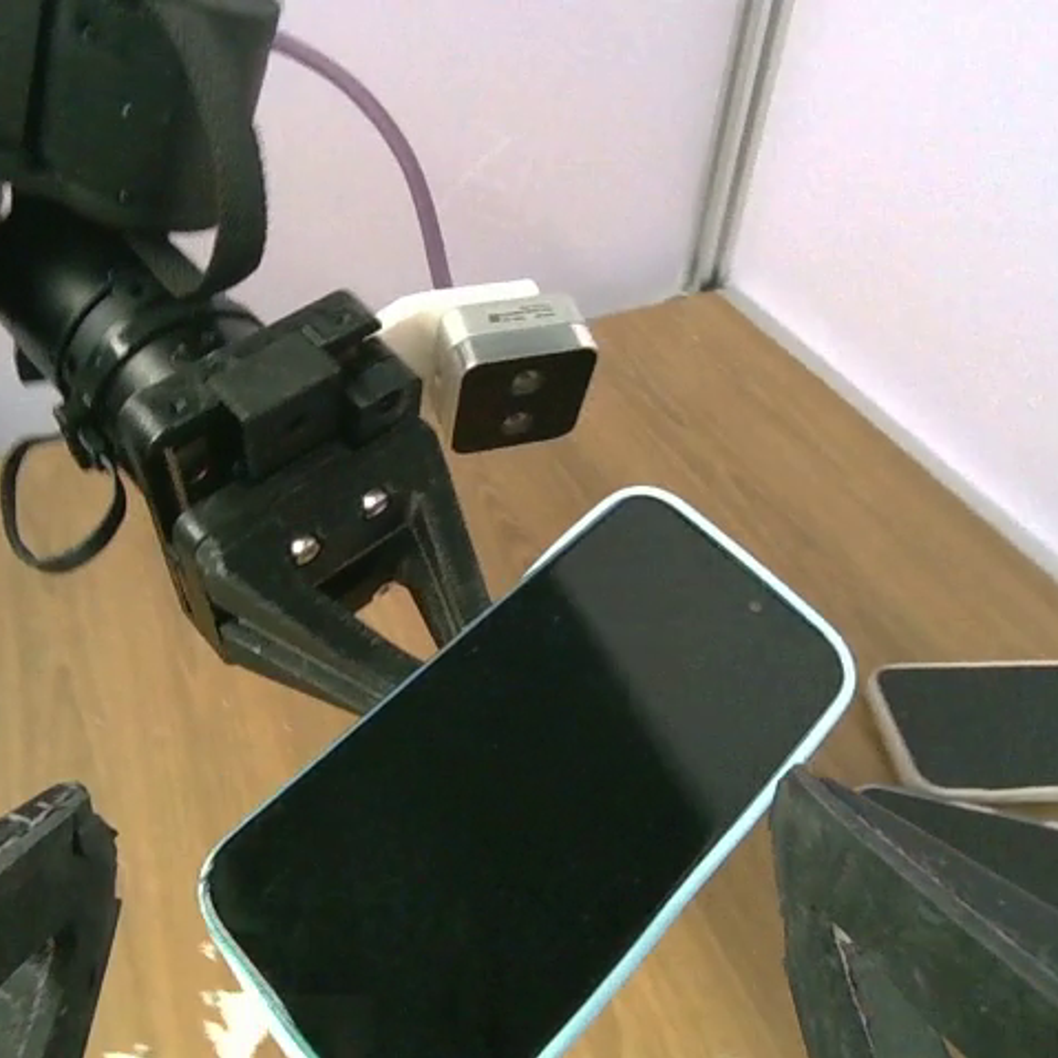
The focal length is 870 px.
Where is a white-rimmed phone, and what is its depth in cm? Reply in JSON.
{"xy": [451, 889], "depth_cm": 17.1}
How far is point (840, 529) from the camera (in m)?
0.548
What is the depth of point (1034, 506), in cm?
54.3
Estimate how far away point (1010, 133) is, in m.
0.495
